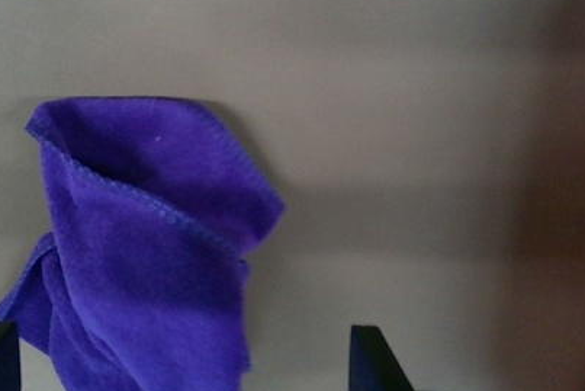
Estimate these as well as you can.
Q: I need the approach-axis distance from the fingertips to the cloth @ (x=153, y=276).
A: 29 millimetres
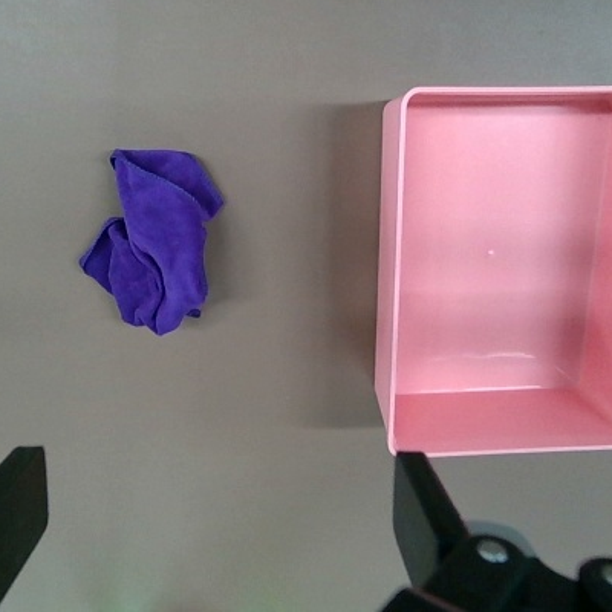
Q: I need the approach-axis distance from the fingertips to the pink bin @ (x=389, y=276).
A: 356 millimetres
